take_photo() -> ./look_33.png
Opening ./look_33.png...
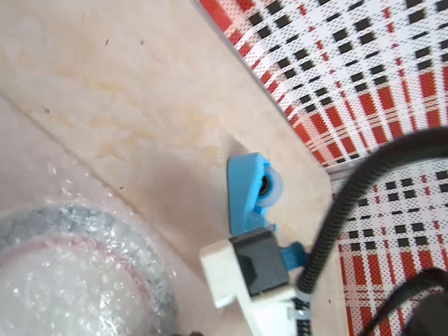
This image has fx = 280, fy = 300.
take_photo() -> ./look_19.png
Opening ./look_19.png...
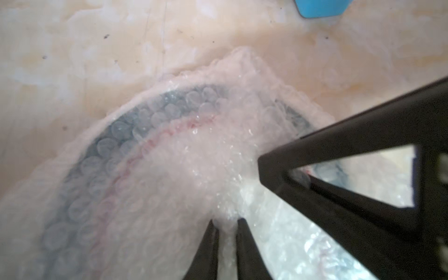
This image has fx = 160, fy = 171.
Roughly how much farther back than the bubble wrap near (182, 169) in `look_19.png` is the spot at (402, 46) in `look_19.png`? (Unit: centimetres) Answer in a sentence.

The depth of the spot at (402, 46) in `look_19.png` exceeds that of the bubble wrap near (182, 169) in `look_19.png` by 4.8cm.

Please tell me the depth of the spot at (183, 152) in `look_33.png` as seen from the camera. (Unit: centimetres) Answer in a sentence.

The distance between the lens and the spot at (183, 152) in `look_33.png` is 30.9cm.

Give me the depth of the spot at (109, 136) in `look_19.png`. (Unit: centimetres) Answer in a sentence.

The spot at (109, 136) in `look_19.png` is at a depth of 9.4cm.

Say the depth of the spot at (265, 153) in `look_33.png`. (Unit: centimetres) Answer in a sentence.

The distance from the camera to the spot at (265, 153) in `look_33.png` comes out to 51.7cm.

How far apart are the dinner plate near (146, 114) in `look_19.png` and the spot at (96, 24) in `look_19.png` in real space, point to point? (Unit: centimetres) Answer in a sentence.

Taking depth into account, the dinner plate near (146, 114) in `look_19.png` and the spot at (96, 24) in `look_19.png` are 7.0cm apart.

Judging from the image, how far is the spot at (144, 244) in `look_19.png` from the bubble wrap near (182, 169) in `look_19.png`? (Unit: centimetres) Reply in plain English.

Straight-line distance, the spot at (144, 244) in `look_19.png` to the bubble wrap near (182, 169) in `look_19.png`: 4.3cm.

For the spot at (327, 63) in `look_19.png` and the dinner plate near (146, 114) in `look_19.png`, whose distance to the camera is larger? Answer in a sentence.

Of the spot at (327, 63) in `look_19.png` and the dinner plate near (146, 114) in `look_19.png`, the more distant from the viewpoint is the spot at (327, 63) in `look_19.png`.

